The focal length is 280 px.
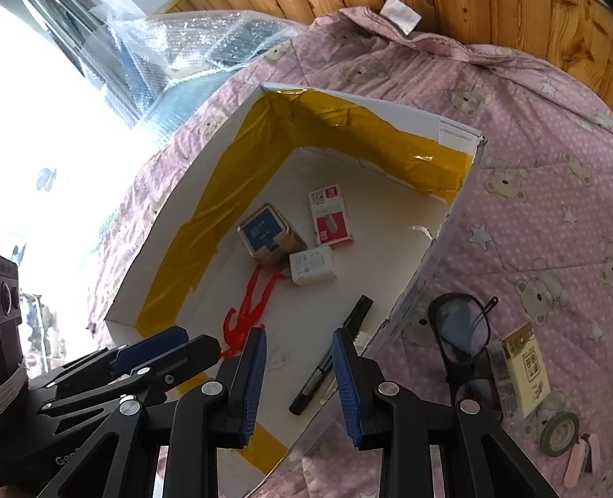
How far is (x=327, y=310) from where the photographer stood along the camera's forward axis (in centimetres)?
27.1

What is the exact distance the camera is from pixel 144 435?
0.055 metres

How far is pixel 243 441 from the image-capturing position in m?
0.065

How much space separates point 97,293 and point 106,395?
0.505 m

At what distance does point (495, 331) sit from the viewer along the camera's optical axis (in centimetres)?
20.4

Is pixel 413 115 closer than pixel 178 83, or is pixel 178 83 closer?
pixel 413 115

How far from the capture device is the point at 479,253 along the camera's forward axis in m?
0.236

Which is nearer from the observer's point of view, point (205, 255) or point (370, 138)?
point (370, 138)

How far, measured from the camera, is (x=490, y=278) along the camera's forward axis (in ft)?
0.734

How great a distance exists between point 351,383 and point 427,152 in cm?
20.2

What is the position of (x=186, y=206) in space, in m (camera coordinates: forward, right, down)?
(0.261, -0.122, -0.045)

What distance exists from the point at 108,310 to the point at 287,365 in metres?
0.198

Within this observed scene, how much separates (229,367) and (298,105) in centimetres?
25.4

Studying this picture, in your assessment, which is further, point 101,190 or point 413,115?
point 101,190

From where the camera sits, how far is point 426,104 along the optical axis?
0.991 ft

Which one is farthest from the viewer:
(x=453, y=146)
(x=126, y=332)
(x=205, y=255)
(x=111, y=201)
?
(x=111, y=201)

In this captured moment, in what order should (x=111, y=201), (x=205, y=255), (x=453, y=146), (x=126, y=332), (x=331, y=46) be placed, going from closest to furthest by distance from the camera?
(x=453, y=146), (x=126, y=332), (x=205, y=255), (x=331, y=46), (x=111, y=201)

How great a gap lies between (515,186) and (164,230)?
383 mm

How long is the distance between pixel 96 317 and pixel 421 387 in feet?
1.886

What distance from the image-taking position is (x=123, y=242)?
1.502 ft

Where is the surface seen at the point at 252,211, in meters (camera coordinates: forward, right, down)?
(0.334, -0.066, -0.047)

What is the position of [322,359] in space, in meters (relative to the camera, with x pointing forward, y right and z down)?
(0.254, 0.016, 0.108)

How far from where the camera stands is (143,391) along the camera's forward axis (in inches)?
3.74
